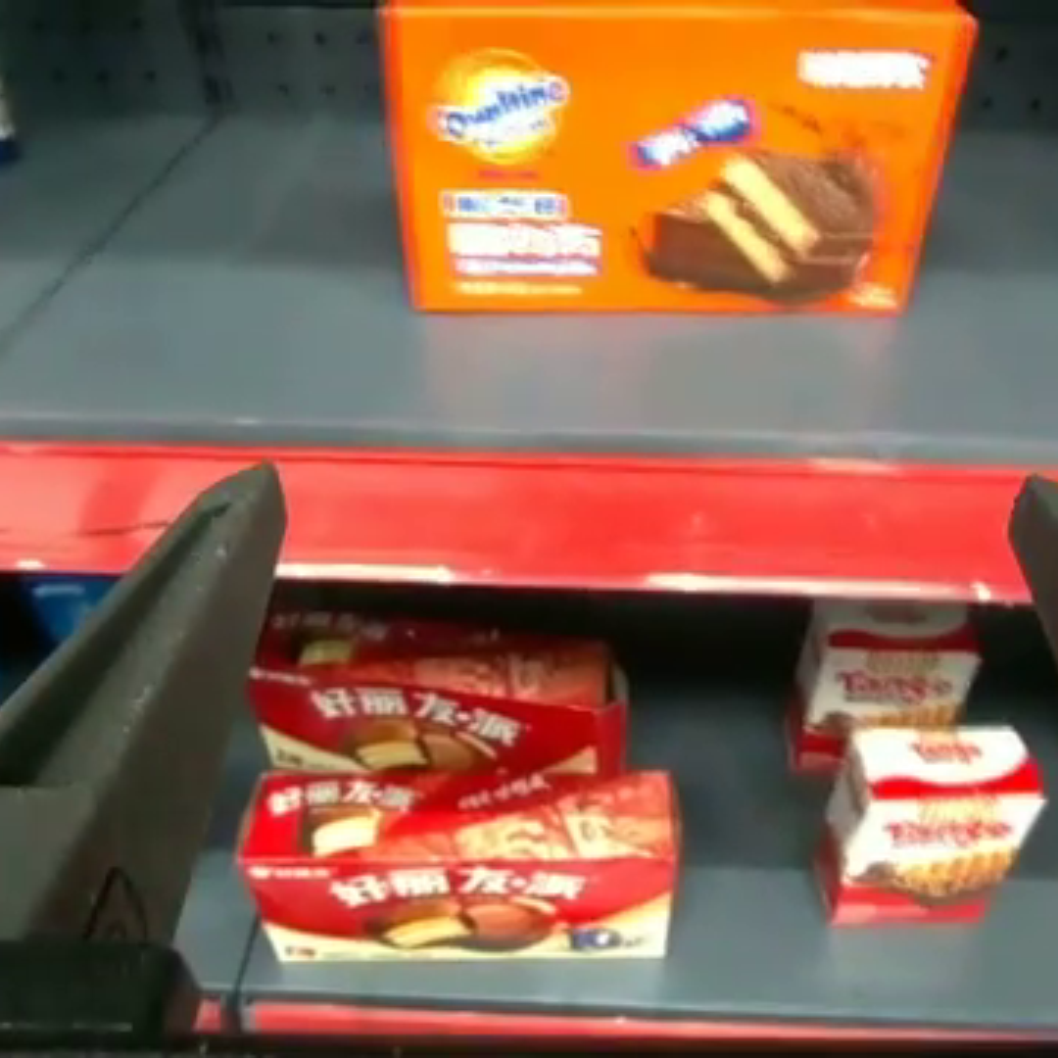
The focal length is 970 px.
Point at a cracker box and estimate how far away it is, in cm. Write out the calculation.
Position in the image: (424, 865)
Edges: (242, 868), (674, 868)
Size in the image = 674 − 242 = 432 px
Actual size ≈ 22.6 cm
Depth = focal length × actual size ÷ size in the image = 970 × 22.6 ÷ 432 = 50.7 cm
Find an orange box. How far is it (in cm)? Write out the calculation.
Position in the image: (671, 157)
Edges: (395, 157), (941, 157)
Size in the image = 941 − 395 = 546 px
Actual size ≈ 17.4 cm
Depth = focal length × actual size ÷ size in the image = 970 × 17.4 ÷ 546 = 30.9 cm
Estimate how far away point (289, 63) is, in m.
0.49
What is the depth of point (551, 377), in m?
0.31
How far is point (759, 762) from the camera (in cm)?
66.4
